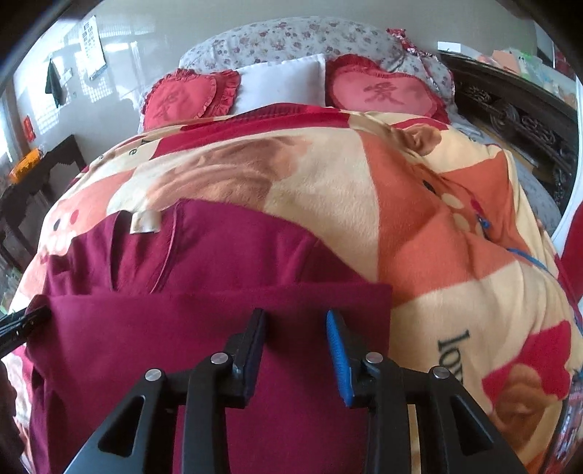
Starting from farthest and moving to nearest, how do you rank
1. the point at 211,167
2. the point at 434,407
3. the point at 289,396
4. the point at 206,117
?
1. the point at 206,117
2. the point at 211,167
3. the point at 289,396
4. the point at 434,407

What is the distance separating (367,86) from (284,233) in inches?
27.28

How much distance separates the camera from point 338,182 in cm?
18.6

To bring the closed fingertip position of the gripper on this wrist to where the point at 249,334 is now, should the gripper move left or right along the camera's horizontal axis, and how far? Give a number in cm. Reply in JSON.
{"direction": "left", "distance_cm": 2.0}

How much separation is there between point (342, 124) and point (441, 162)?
173 millimetres

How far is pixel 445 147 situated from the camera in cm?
27.8

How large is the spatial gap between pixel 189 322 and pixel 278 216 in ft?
0.296

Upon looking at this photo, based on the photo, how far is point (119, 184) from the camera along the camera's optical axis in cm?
24.1

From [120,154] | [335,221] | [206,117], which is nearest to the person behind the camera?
[335,221]

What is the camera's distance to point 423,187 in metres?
0.194

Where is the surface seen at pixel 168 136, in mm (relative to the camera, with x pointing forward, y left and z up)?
(312, 222, 219)

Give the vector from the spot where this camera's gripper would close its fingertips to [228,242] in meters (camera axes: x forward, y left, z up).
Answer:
(0.019, 0.045, 0.048)

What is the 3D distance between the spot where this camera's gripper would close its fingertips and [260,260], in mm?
42

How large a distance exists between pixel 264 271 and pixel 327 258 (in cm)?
3.9

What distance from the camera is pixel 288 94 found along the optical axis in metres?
0.531

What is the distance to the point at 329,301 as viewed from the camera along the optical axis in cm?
12.1

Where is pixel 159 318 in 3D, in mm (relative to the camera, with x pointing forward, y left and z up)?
(128, 89, -39)

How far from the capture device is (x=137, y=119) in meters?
0.908

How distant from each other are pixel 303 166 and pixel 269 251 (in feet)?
0.336

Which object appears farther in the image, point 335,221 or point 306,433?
point 335,221

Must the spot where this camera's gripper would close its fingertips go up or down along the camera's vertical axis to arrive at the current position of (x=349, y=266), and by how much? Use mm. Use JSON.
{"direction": "up", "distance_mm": 31}

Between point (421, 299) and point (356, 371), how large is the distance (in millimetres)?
95

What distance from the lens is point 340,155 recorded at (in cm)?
20.4

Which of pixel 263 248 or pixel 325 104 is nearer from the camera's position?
pixel 263 248

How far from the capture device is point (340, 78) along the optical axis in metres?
0.554

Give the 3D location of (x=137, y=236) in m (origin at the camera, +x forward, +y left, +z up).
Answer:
(0.172, 0.144, 0.021)

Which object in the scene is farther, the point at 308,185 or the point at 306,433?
the point at 308,185
